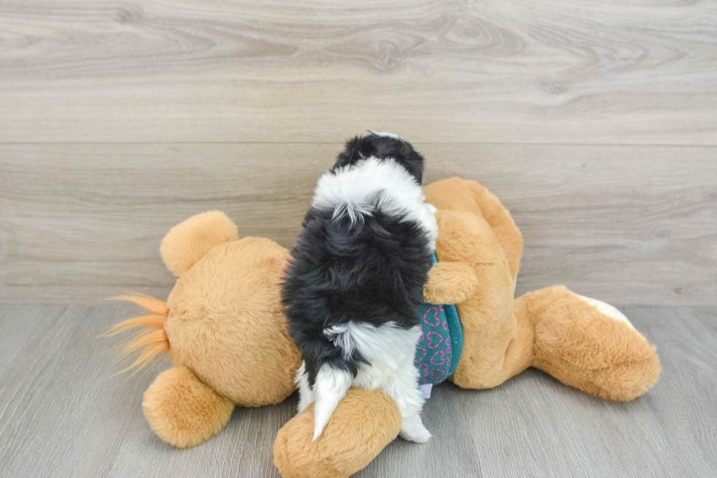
So how far away from us is the brown teddy bear at column 263, row 353 in this picture? (in centimeters)
50.7
Ignore everything else; how wide is the black and white puppy at column 361, row 280? (in centimeters)
10.5
Tell me how long the brown teddy bear at column 263, row 353 is, end to end. (in centimeters)
44.8
